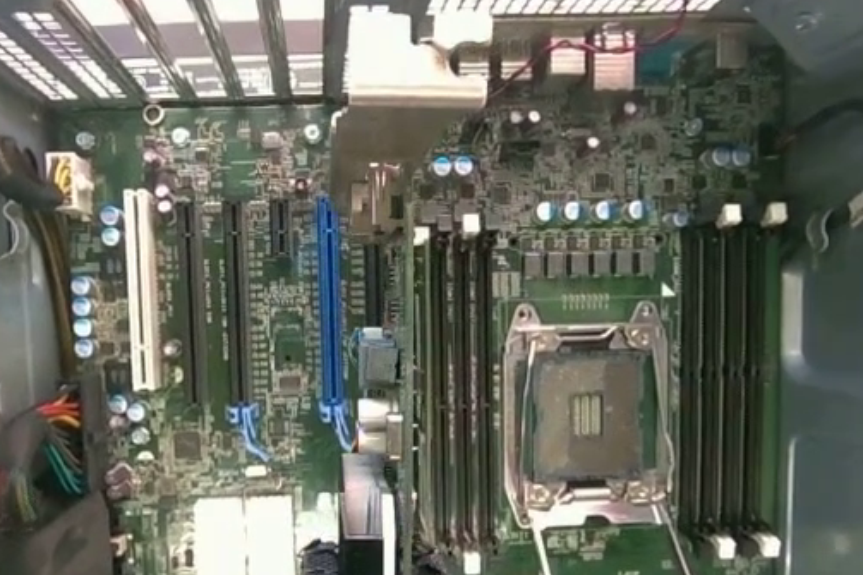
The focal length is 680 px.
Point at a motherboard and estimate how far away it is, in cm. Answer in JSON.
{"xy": [572, 285], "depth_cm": 30.4}
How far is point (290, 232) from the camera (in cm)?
29.8
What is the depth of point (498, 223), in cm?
28.3
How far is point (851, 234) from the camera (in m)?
0.268
